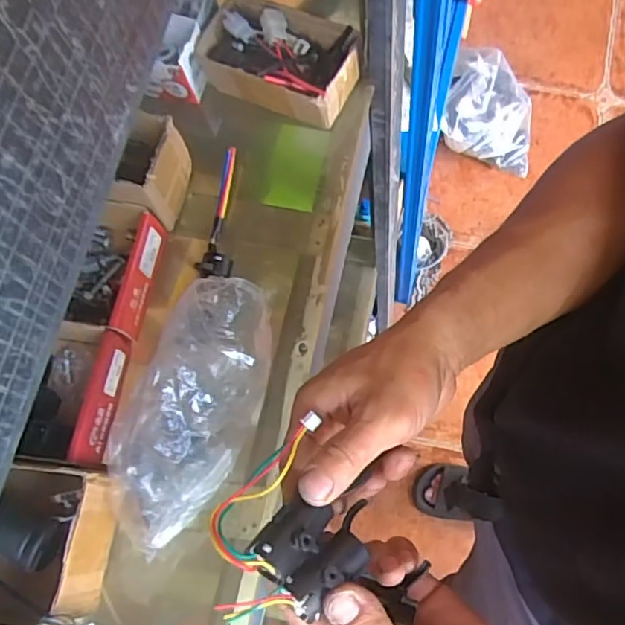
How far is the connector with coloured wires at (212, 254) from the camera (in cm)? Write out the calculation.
Edges: (229, 147), (222, 277)
Actual size ~ 11.5 cm
Size in the image = sqrt((229 - 222)**2 + (277 - 147)**2) = 130 px
Focal length ~ 580 px
Depth = focal length * actual size / size in the image = 580 * 11.5 / 130 = 51.3 cm
